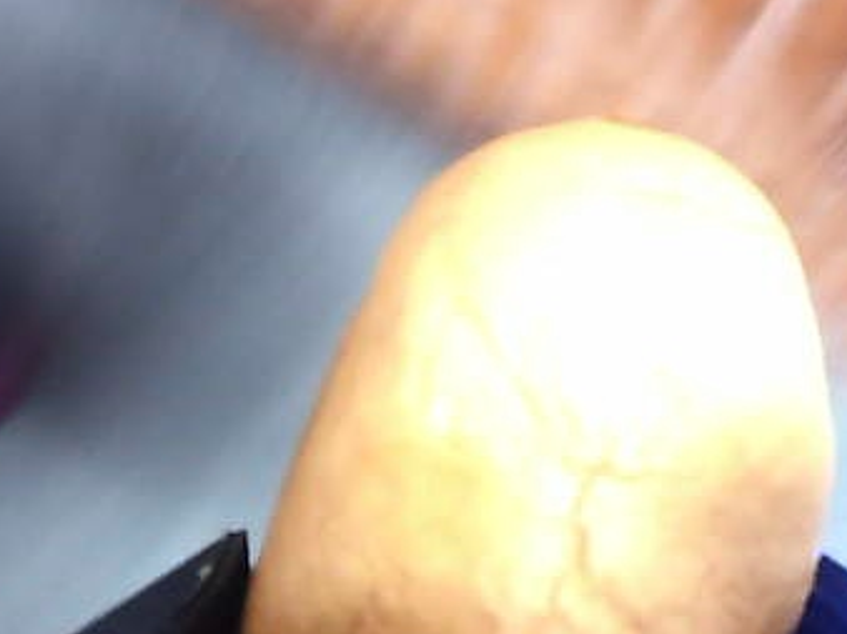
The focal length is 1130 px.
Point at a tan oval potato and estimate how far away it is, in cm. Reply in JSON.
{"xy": [540, 560], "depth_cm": 10.9}
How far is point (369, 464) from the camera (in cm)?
11.5
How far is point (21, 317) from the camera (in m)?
0.265
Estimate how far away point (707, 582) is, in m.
0.113
